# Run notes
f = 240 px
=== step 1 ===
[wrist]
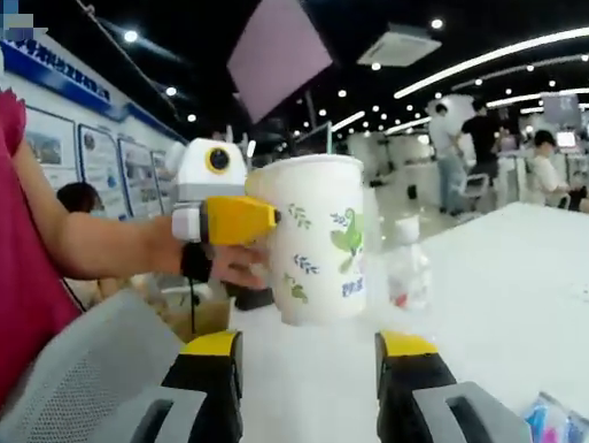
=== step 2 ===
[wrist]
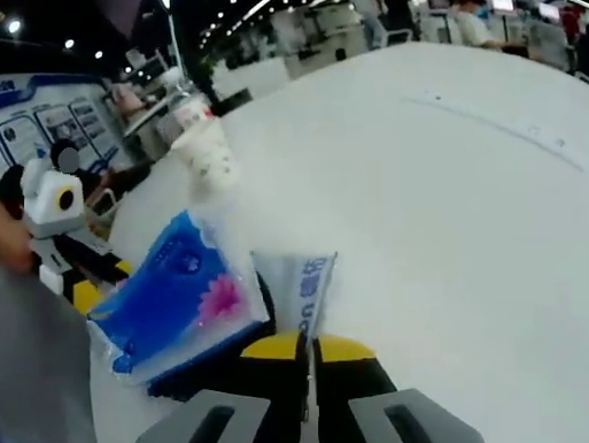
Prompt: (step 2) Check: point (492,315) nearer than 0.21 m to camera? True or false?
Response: true

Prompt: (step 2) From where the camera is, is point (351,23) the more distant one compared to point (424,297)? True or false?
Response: true

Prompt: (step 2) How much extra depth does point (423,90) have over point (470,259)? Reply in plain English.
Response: About 0.203 m further away.

